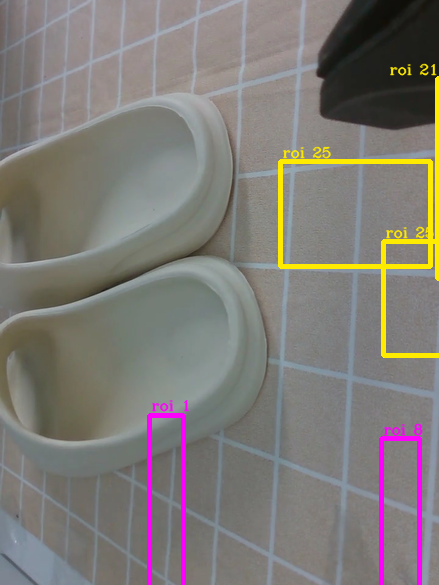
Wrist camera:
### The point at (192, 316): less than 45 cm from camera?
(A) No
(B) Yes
(B)

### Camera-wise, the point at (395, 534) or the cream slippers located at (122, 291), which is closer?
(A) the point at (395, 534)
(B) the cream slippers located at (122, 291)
(A)

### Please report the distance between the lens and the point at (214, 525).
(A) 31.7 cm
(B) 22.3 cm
(A)

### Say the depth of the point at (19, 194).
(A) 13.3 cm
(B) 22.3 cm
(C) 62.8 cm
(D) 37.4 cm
(D)

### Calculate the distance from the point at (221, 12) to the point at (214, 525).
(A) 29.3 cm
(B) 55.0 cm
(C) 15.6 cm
(A)

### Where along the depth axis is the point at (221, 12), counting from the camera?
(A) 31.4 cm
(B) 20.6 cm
(A)

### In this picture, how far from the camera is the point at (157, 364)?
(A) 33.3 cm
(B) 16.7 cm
(A)

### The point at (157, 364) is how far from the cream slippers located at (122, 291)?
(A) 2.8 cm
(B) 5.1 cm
(B)

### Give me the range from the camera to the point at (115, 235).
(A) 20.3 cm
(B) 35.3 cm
(B)

